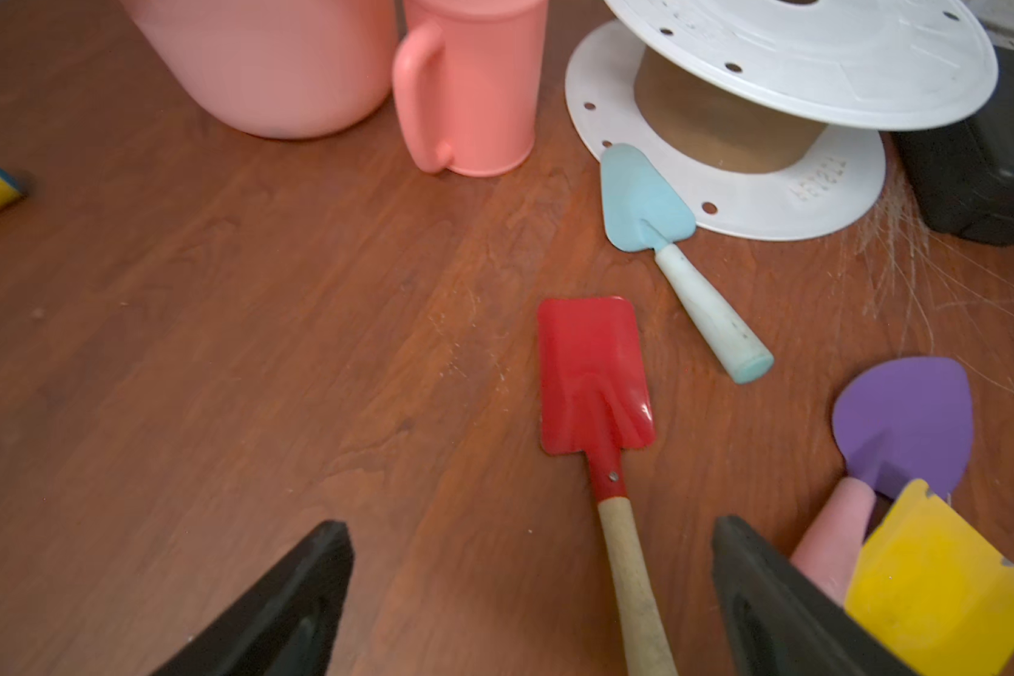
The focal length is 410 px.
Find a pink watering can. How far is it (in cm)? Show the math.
Pixel: (469, 57)
Edge pixels: (394, 59), (540, 65)
Apparent span = √((540 − 394)² + (65 − 59)²) = 146 px
Actual span ≈ 9.7 cm
Distance = focal length × actual span ÷ apparent span = 410 × 9.7 ÷ 146 = 27.2 cm
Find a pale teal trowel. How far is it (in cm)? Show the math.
Pixel: (646, 212)
Edge pixels: (601, 167), (770, 366)
Apparent span = √((770 − 601)² + (366 − 167)²) = 261 px
Actual span ≈ 18.1 cm
Distance = focal length × actual span ÷ apparent span = 410 × 18.1 ÷ 261 = 28.4 cm
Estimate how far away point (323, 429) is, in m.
0.233
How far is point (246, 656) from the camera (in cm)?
6.3
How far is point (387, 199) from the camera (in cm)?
31.4
